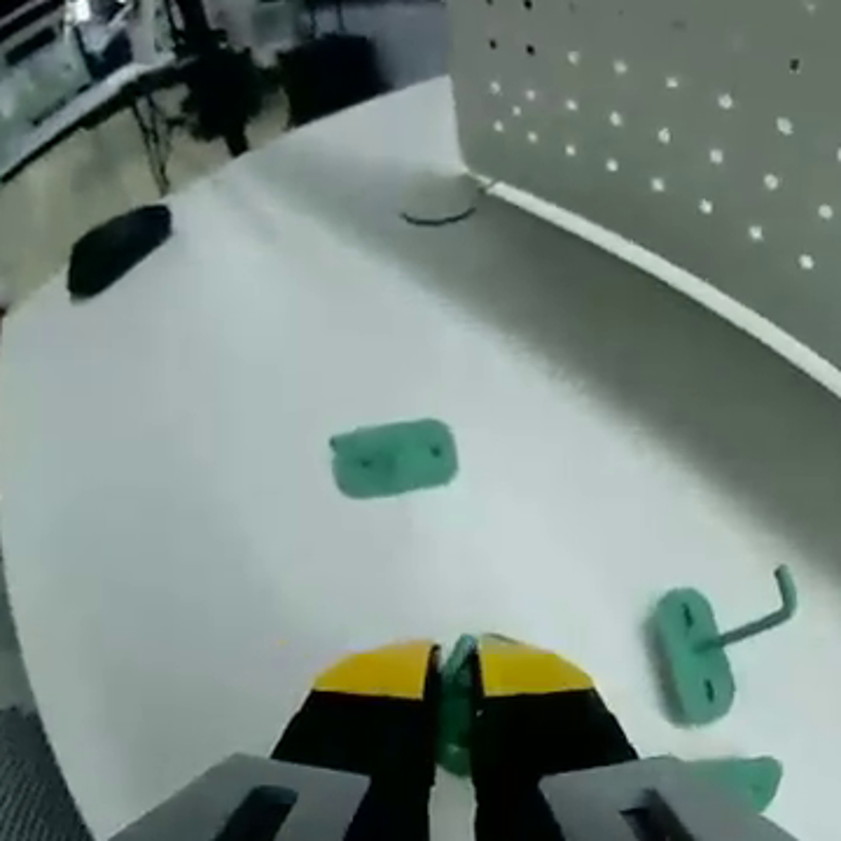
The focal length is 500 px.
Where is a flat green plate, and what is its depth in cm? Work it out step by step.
Location: (393, 459)
Edge pixels: (331, 468), (456, 449)
Apparent size = sqrt((456 - 331)**2 + (468 - 449)**2) = 126 px
Real size ~ 4.6 cm
Distance from the camera = focal length * real size / apparent size = 500 * 4.6 / 126 = 18.3 cm
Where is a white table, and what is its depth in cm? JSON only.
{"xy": [188, 533], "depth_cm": 17.2}
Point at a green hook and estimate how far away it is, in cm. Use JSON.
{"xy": [706, 645], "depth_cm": 12.3}
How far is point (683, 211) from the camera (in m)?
0.198
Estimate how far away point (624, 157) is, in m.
0.203
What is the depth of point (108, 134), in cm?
268.2
